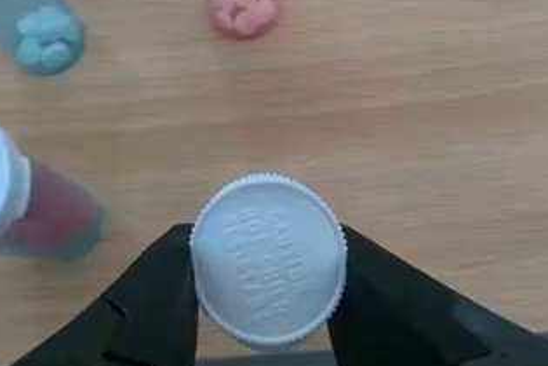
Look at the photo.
[request] Width of the white cap @ (x=267, y=230) please.
(1) 2.7 centimetres
(2) 4.1 centimetres
[reply] (1)
[request] In this picture, how far from the camera is the white cap @ (x=267, y=230)?
(1) 27.1 centimetres
(2) 45.8 centimetres
(3) 16.1 centimetres
(4) 9.5 centimetres
[reply] (4)
